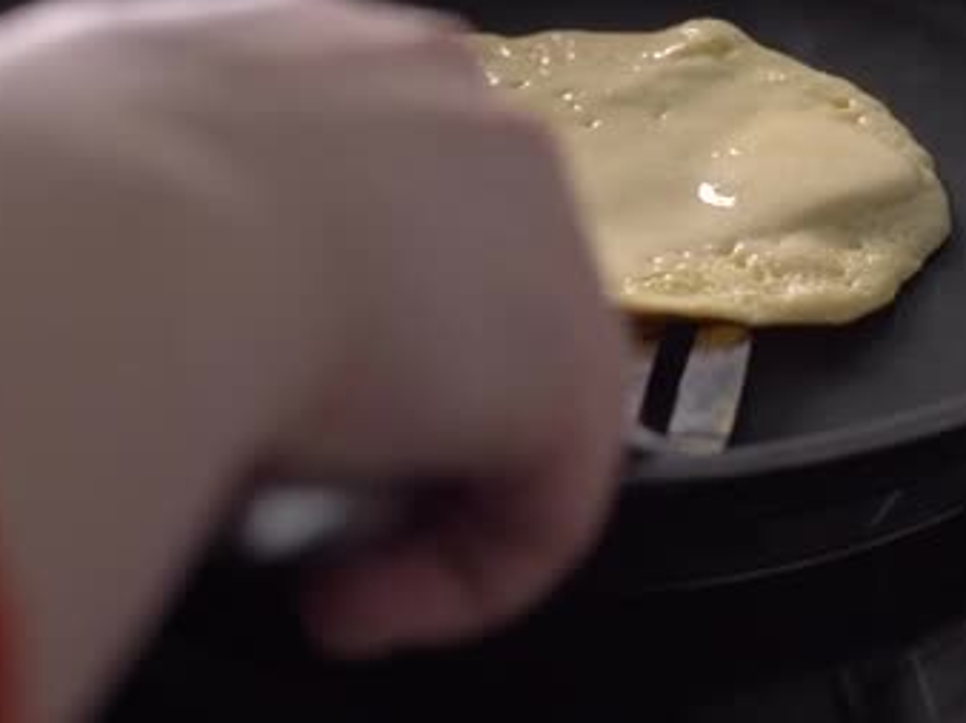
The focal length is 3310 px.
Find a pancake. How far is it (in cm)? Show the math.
Location: (730, 175)
Edges: (472, 44), (918, 261)
Size in pixels = √((918 − 472)² + (261 − 44)²) = 496 px
Physical size ≈ 9.5 cm
Distance from the camera = focal length × physical size / size in pixels = 3310 × 9.5 / 496 = 63.4 cm
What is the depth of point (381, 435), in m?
0.441
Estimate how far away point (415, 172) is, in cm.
43.7
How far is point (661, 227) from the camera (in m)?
0.619
